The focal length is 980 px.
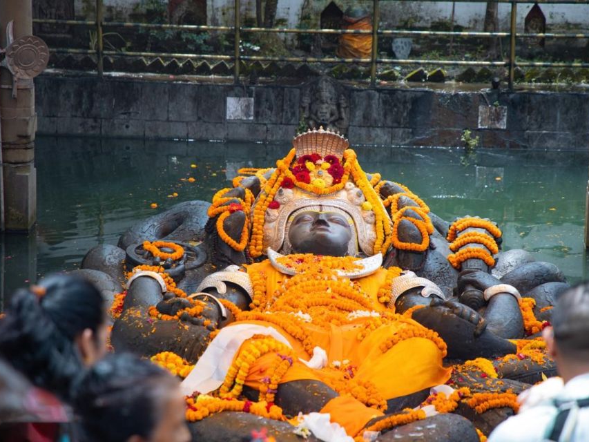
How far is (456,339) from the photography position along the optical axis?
5.10 m

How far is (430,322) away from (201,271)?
208 cm

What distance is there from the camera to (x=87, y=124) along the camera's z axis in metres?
14.3

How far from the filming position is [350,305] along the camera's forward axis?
5.61m

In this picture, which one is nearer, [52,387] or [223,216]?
[52,387]

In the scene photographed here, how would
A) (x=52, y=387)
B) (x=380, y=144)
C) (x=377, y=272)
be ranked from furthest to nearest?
(x=380, y=144) → (x=377, y=272) → (x=52, y=387)

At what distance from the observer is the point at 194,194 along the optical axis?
10809mm

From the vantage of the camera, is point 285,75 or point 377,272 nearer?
point 377,272

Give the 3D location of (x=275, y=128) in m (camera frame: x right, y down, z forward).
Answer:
(-0.28, -1.34, 14.29)

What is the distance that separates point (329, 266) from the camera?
19.4 ft

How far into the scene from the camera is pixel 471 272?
21.1 ft

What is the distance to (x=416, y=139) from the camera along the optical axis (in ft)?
46.4

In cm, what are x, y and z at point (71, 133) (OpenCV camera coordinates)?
(-326, -128, 1436)

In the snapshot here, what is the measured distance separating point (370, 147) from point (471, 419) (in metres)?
9.63

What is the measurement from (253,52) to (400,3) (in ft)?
10.5

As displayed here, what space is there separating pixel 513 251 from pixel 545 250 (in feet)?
5.63

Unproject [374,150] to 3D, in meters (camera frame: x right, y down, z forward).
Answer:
(1.13, -0.99, 13.85)

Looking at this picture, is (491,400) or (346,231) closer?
(491,400)

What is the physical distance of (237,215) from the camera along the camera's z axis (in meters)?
6.51

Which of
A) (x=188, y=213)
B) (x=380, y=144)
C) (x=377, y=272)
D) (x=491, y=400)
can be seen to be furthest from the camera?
(x=380, y=144)

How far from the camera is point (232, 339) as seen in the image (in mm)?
4837

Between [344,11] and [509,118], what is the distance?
5.55 meters

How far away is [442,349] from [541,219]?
18.4ft
